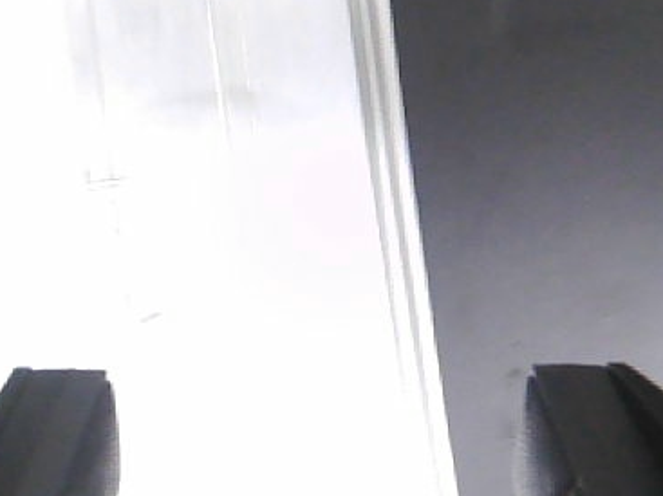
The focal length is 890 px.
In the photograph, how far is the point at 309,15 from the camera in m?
0.268

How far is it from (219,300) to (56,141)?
66mm

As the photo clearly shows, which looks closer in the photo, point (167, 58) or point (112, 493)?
point (112, 493)

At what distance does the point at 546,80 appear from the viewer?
0.288 m

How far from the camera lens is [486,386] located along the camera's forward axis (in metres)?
0.285

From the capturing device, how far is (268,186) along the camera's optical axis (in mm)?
268

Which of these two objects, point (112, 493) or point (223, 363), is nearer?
point (112, 493)

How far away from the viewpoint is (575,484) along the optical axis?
0.091 m

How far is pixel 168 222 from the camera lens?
263 millimetres

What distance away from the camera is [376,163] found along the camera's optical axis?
0.273 meters

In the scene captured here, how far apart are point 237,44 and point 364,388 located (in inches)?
4.38

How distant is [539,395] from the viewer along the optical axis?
10.5cm

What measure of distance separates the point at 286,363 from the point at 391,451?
1.66 inches

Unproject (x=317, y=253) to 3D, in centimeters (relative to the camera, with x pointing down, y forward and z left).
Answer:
(0.2, 27.1, 0.4)

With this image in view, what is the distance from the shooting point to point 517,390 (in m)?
0.289

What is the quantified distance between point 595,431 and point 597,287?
0.206 metres

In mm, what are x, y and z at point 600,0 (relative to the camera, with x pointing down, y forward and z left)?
(-81, 290, -88)

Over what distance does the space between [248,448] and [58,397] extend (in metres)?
0.176

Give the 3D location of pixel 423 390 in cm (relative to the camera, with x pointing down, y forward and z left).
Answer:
(4.4, 27.8, -2.8)
